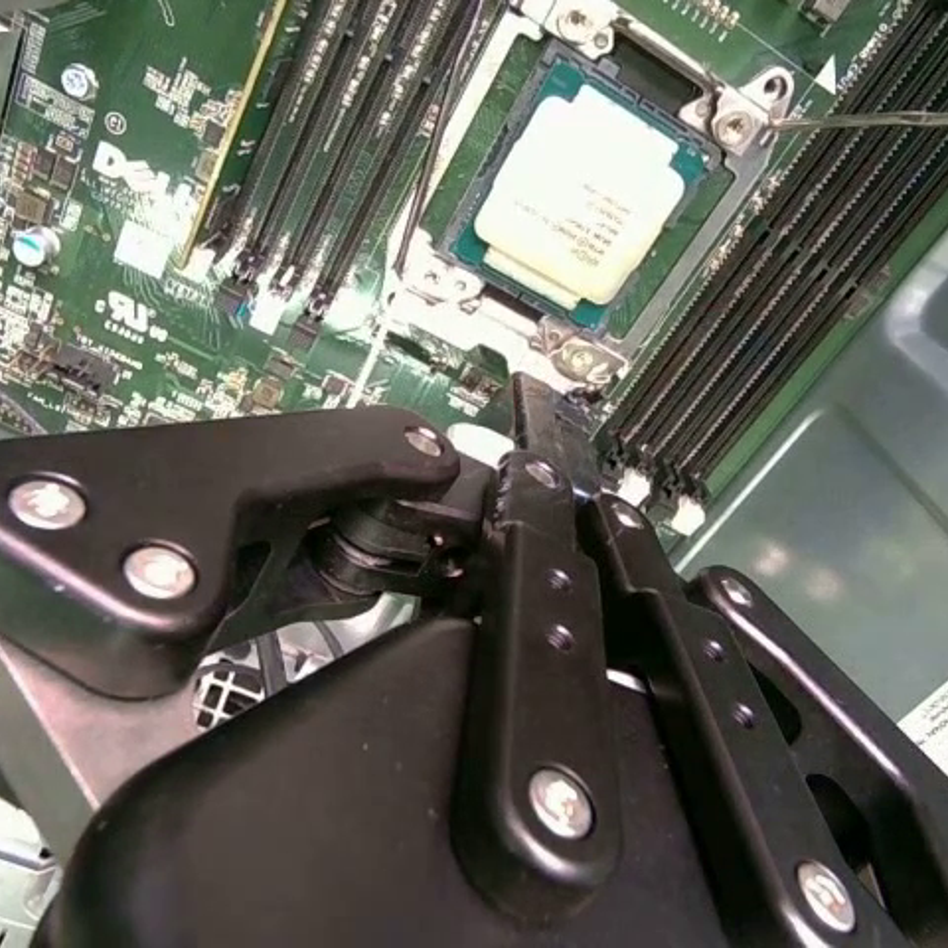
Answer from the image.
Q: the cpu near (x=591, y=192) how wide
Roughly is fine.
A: I'd say 44 mm.
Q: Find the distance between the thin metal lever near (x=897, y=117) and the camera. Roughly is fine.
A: Its depth is about 149 mm.
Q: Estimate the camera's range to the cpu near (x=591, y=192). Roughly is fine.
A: It's 195 mm away.
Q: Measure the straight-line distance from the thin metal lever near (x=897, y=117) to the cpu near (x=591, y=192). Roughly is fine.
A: Around 70 mm.
